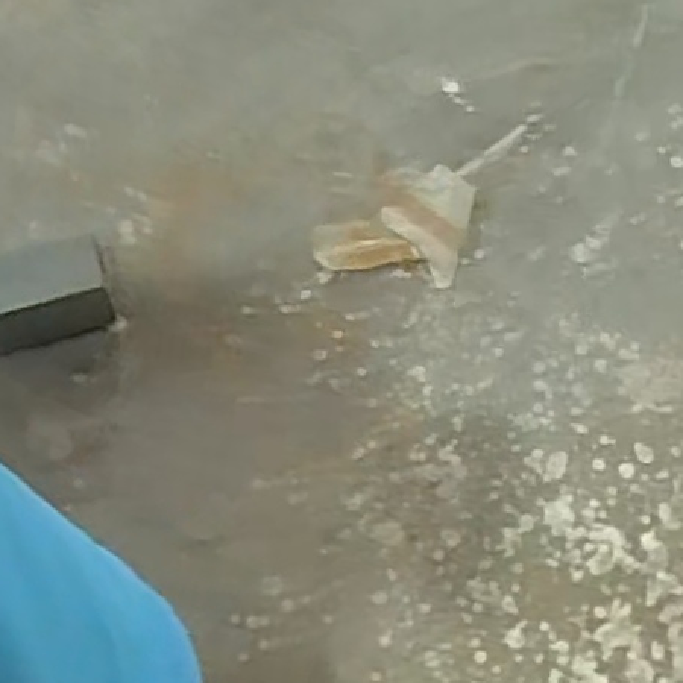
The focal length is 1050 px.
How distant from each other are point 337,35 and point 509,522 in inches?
19.18

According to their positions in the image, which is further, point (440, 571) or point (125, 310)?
point (125, 310)

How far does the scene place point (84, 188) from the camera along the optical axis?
0.868 meters

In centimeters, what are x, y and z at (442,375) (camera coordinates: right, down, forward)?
(7.5, 2.5, 77.5)

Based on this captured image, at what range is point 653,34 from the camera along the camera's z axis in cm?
92.8

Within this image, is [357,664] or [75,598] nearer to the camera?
[75,598]

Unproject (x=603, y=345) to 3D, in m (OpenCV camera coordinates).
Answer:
(0.197, 0.003, 0.783)

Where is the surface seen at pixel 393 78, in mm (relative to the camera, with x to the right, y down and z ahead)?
(47, -238, 927)

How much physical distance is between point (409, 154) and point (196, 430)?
0.977 ft

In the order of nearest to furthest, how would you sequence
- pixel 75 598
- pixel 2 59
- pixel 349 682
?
pixel 75 598, pixel 349 682, pixel 2 59

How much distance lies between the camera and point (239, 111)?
0.920 metres

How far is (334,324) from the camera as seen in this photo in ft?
2.619

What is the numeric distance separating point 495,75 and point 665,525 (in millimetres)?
427

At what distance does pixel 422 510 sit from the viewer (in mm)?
727

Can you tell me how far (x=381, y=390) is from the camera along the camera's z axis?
30.39 inches

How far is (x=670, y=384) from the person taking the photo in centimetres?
76.3

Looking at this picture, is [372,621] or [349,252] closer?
[372,621]

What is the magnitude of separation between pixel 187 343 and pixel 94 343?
0.068m

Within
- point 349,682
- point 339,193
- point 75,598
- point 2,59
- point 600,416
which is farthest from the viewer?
point 2,59

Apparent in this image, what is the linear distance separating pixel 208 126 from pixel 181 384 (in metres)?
0.254

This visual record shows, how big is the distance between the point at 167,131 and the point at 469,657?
1.642 ft

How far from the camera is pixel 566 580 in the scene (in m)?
0.700

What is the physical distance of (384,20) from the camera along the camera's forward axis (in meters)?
0.959
